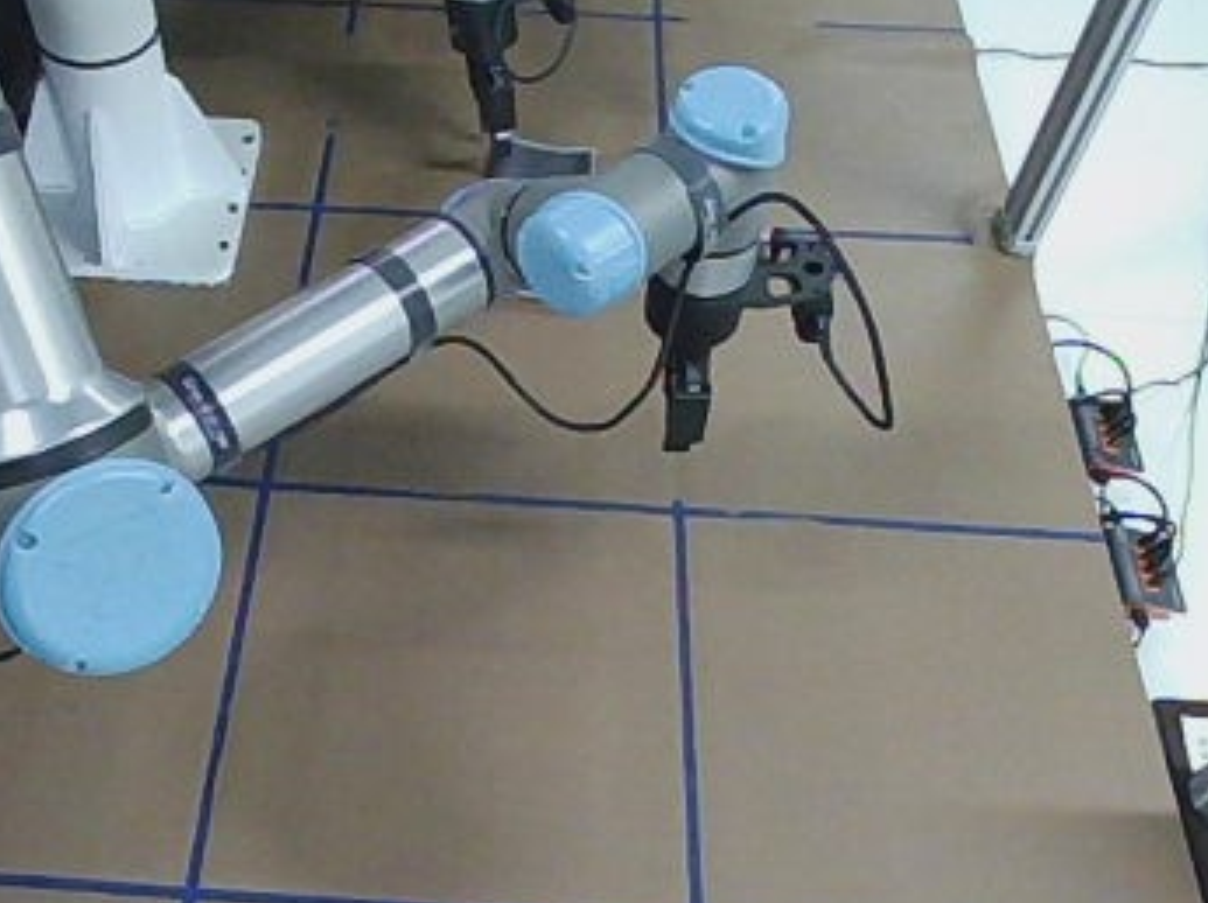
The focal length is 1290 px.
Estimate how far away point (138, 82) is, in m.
1.301
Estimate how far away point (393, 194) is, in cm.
150.0
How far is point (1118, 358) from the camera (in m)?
1.477
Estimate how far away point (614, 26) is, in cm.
168.2
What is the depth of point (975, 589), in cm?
118.6
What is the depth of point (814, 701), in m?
1.121
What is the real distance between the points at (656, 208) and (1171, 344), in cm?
99.5
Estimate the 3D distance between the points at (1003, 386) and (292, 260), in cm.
76.5
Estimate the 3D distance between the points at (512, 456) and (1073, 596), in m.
0.530
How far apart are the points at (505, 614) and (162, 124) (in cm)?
64.3
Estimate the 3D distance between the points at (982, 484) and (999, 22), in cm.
96.5
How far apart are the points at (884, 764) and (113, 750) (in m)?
0.648
